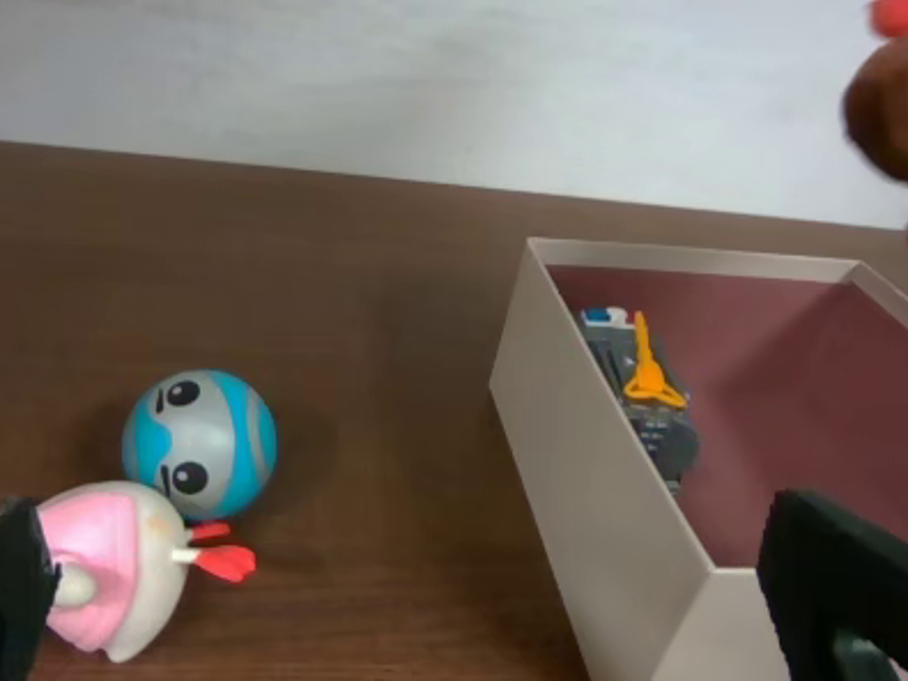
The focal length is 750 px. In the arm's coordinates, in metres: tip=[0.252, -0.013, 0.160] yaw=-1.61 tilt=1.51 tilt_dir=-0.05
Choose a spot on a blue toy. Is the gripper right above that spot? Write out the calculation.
Blue toy: at (198, 442)
Where the gripper would land: below the image
Offset right in the image: about -0.058 m
Offset up in the image: about 0.139 m
Image right, in the arm's axes = (cos(yaw), sin(yaw)) = (cos(-1.61), sin(-1.61)) = (-0.039, -0.999)
Image up, in the arm's axes = (-sin(yaw), cos(yaw)) = (0.999, -0.039)
Move = offset right * image right + offset up * image up = -0.058 * (-0.039, -0.999) + 0.139 * (0.999, -0.039) = (0.141, 0.053) m
Target = tip + move = (0.252, -0.013) + (0.141, 0.053) = (0.393, 0.040) m
Distance to move = sqrt(0.141^2 + 0.053^2) = 0.151 m
Lined up (within 0.02 m)? 0.151 >= 0.02, so no
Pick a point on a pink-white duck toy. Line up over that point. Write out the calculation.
Pink-white duck toy: at (118, 534)
Where the gripper would land: below the image
Offset right in the image: about -0.074 m
Offset up in the image: about 0.096 m
Image right, in the arm's axes = (cos(yaw), sin(yaw)) = (cos(-1.61), sin(-1.61)) = (-0.039, -0.999)
Image up, in the arm's axes = (-sin(yaw), cos(yaw)) = (0.999, -0.039)
Move = offset right * image right + offset up * image up = -0.074 * (-0.039, -0.999) + 0.096 * (0.999, -0.039) = (0.099, 0.070) m
Target = tip + move = (0.252, -0.013) + (0.099, 0.070) = (0.351, 0.057) m
Distance to move = sqrt(0.099^2 + 0.070^2) = 0.121 m
Lined up before moving (within 0.02 m)? 0.121 >= 0.02, so no
